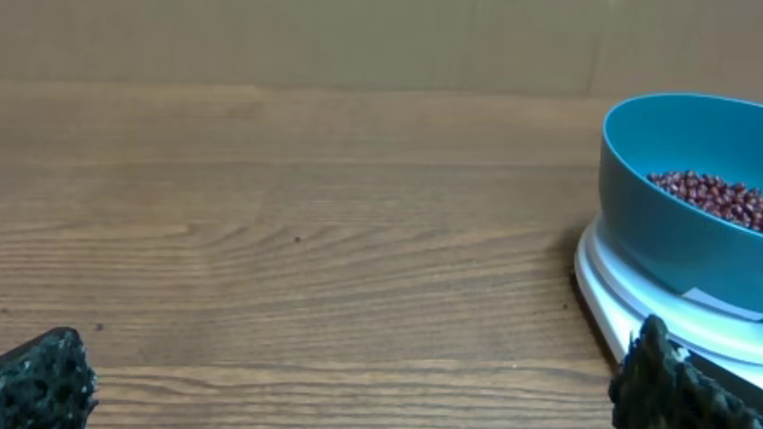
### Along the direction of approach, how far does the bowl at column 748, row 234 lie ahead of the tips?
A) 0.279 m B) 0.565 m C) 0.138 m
C

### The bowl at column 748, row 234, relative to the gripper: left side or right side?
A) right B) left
A

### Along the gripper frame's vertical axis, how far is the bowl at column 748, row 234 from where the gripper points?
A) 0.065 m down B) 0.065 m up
A

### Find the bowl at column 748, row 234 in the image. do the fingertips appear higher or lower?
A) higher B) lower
B

